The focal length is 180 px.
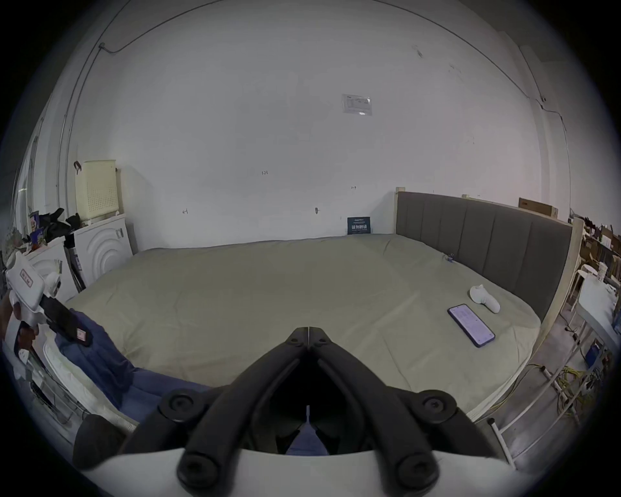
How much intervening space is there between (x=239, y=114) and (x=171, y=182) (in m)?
0.699

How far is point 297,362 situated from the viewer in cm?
7.4

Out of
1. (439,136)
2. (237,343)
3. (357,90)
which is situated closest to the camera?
(237,343)

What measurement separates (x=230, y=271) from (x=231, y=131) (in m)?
0.956

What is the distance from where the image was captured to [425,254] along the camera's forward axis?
760 millimetres

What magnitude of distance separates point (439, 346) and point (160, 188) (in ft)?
5.821

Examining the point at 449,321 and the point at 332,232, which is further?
the point at 332,232

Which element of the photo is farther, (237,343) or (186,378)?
(237,343)

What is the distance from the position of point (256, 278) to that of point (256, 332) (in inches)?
11.89

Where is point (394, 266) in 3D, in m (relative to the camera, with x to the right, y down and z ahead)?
(0.347, 0.072, 0.709)

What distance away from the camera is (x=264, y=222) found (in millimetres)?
1225

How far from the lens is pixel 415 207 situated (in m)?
0.972

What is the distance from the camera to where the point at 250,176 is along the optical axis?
1.125m

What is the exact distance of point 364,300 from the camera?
51.9 centimetres

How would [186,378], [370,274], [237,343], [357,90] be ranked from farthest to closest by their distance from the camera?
1. [357,90]
2. [370,274]
3. [237,343]
4. [186,378]

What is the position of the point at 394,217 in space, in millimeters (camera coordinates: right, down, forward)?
(634, -235, 1283)

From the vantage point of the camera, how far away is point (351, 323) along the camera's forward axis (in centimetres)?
43.3

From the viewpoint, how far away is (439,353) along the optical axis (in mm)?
300

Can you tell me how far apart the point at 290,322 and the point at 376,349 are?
0.737 ft

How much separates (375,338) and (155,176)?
5.562 ft

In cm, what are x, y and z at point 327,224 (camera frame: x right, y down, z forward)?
(11.8, -17.0, 127.6)

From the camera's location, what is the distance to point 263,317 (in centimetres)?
46.8

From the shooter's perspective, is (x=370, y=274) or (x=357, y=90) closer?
(x=370, y=274)
